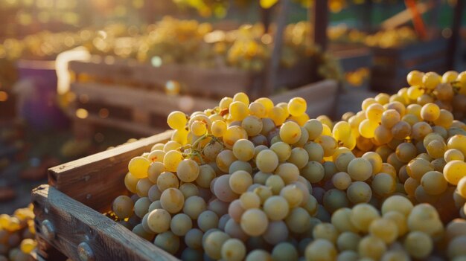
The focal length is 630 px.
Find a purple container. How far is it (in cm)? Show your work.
Pixel: (39, 95)
Endpoints: (30, 60), (48, 129)
Apparent size = sqrt((48 - 30)**2 + (129 - 60)**2) = 71 px
Actual size ~ 19.6 cm
Distance from the camera = focal length * actual size / apparent size = 630 * 19.6 / 71 = 173.9 cm
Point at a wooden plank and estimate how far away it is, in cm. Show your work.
Pixel: (170, 73)
Endpoints: (68, 65), (250, 85)
Apparent size = sqrt((250 - 68)**2 + (85 - 65)**2) = 183 px
Actual size ~ 39.1 cm
Distance from the camera = focal length * actual size / apparent size = 630 * 39.1 / 183 = 134.6 cm
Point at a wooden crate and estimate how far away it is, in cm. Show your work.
Pixel: (149, 97)
Endpoints: (66, 108), (332, 82)
Apparent size = sqrt((332 - 66)**2 + (108 - 82)**2) = 267 px
Actual size ~ 60.1 cm
Distance from the camera = focal length * actual size / apparent size = 630 * 60.1 / 267 = 141.8 cm
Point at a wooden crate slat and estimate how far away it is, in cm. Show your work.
Pixel: (141, 99)
Endpoints: (71, 88), (215, 105)
Apparent size = sqrt((215 - 71)**2 + (105 - 88)**2) = 145 px
Actual size ~ 32.5 cm
Distance from the camera = focal length * actual size / apparent size = 630 * 32.5 / 145 = 141.2 cm
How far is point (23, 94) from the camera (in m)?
1.680
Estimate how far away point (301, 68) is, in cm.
138.1
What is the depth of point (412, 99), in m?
0.858
